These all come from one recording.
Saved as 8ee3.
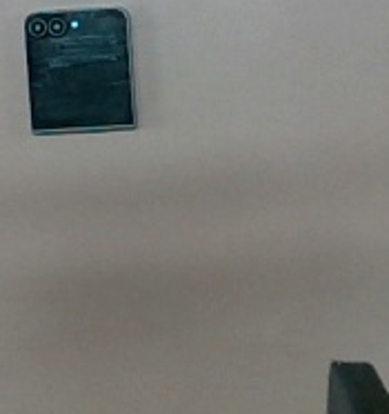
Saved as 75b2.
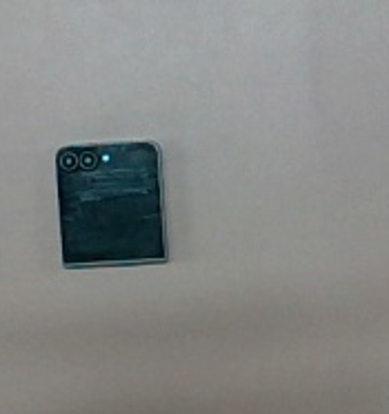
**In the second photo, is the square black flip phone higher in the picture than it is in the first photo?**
No

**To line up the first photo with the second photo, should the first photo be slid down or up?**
Down

